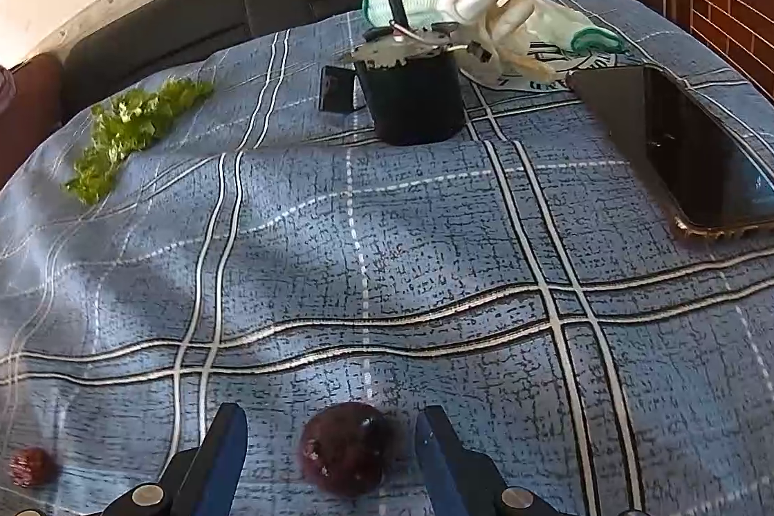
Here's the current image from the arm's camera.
**Is the claim 'the red fruit located at column 31, row 467 is not on the right side of the photo' correct?**
Yes

**If the dark purple round fruit located at column 346, row 449 were nudged slightly rightward in the image, would it get farther sideways from the red fruit located at column 31, row 467?**
Yes

